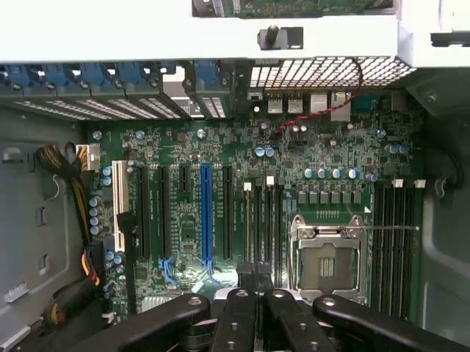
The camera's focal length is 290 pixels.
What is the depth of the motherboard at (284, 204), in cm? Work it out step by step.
Actual size: about 31.8 cm
Edges: (90, 209), (421, 201)
Apparent size = sqrt((421 - 90)^2 + (209 - 201)^2) = 331 px
Distance = focal length * actual size / apparent size = 290 * 31.8 / 331 = 27.9 cm
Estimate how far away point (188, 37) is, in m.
0.123
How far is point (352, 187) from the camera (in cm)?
27.6
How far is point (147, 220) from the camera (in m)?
0.281
